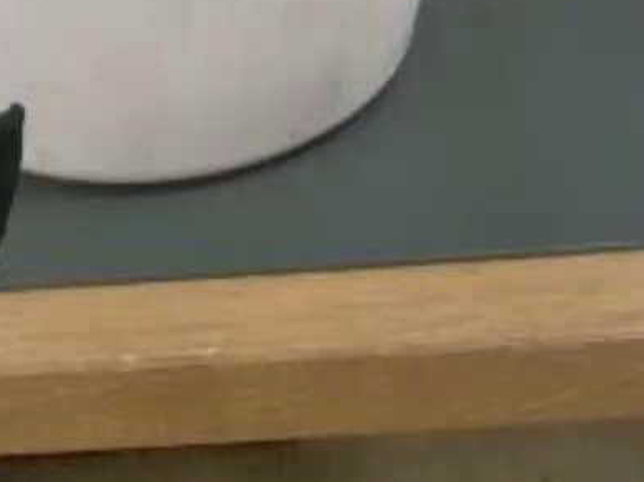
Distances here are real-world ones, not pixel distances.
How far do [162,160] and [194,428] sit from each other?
0.056 m

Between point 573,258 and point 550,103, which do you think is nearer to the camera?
point 573,258

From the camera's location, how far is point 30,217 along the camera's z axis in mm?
225

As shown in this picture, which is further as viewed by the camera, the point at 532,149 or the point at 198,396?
the point at 532,149

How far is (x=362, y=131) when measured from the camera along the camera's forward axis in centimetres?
25.4

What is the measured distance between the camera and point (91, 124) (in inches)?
8.48

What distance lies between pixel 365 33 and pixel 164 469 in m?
0.992

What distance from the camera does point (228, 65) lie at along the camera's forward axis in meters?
0.213

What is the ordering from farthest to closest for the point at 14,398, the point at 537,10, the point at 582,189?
the point at 537,10, the point at 582,189, the point at 14,398

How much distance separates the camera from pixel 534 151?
25.0cm

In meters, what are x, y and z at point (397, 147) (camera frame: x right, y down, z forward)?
(0.023, -0.022, 0.250)

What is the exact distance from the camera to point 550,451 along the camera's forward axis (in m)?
1.173

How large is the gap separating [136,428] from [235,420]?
0.084 ft

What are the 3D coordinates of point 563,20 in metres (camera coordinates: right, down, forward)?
(0.091, -0.063, 0.304)

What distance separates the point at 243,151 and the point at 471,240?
0.067m

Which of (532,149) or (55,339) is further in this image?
(532,149)

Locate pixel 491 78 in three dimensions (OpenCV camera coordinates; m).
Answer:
(0.058, -0.042, 0.277)

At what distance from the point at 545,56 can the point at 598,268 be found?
0.086m

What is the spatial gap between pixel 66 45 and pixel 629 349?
15.4 centimetres

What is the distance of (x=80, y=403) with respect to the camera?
0.666 feet

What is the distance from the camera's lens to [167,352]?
0.200 m

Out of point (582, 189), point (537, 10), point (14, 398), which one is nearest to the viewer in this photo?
point (14, 398)

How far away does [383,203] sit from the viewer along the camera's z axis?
9.13 inches
